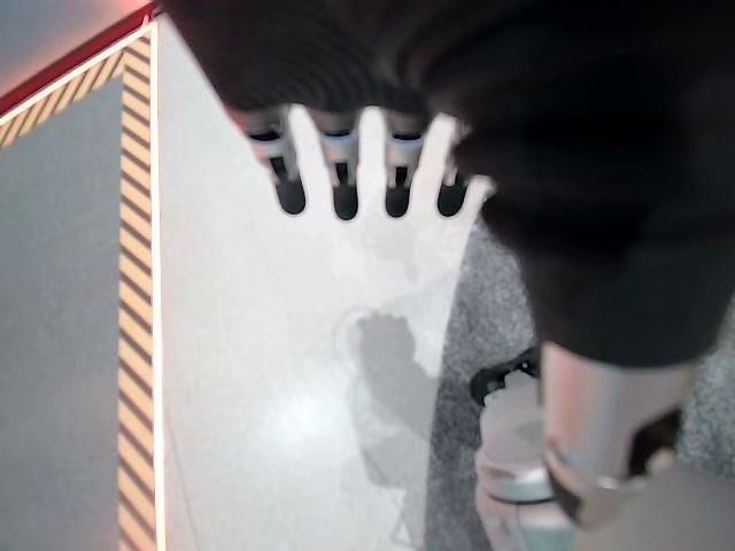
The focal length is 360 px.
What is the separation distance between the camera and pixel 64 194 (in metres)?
0.903

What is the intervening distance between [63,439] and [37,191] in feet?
2.096

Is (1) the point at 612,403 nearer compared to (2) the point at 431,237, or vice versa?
(1) the point at 612,403

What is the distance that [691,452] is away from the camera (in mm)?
488

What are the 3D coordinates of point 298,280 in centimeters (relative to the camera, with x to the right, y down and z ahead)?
(-15.1, -3.0, 70.0)

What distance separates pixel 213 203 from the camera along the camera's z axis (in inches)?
31.29

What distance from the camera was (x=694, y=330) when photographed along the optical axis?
77 millimetres

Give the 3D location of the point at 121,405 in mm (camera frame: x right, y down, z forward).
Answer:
(-530, 229, 753)

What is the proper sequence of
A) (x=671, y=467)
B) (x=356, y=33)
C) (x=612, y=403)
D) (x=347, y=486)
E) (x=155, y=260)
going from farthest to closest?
(x=155, y=260) > (x=347, y=486) > (x=671, y=467) > (x=612, y=403) > (x=356, y=33)

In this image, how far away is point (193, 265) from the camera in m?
0.783

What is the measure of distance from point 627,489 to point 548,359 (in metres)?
0.068

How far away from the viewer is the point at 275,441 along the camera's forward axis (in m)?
0.660

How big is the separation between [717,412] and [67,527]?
1.174 m

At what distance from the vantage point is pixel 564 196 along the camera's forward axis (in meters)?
0.066

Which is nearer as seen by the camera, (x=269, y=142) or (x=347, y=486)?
(x=269, y=142)

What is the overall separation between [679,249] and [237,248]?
0.779m

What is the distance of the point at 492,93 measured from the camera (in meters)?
0.065

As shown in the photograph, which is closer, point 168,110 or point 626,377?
point 626,377

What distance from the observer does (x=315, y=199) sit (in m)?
0.721

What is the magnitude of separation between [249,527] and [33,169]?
1062 mm

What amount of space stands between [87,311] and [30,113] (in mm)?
665

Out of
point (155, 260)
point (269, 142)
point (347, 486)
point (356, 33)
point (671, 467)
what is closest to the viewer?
point (356, 33)

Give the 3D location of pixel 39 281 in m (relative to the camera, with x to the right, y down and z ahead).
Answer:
(-0.808, -0.035, 0.866)
